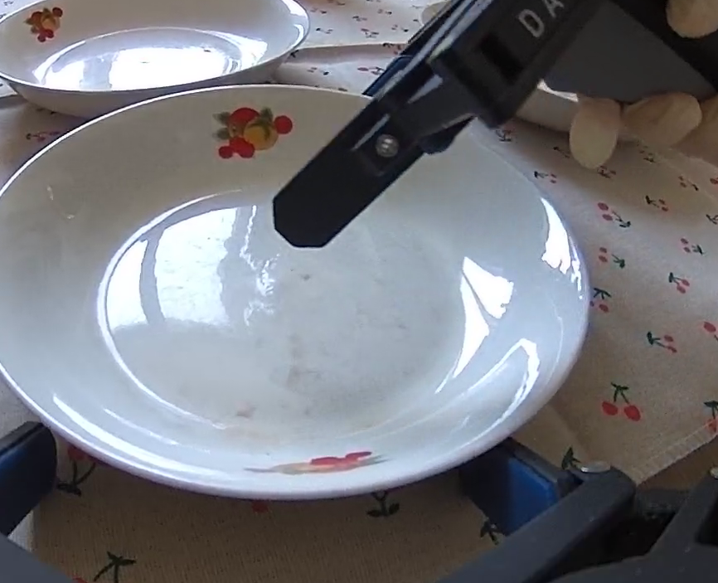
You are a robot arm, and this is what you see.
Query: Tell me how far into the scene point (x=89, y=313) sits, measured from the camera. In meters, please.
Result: About 0.169 meters from the camera.
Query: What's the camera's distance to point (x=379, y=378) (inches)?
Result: It's about 6.7 inches away.
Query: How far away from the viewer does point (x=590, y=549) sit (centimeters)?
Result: I'd say 8.2 centimeters.
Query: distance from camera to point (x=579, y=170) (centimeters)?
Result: Approximately 29.3 centimeters.
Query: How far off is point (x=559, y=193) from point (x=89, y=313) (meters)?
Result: Looks like 0.206 meters.
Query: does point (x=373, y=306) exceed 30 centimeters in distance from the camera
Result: No.
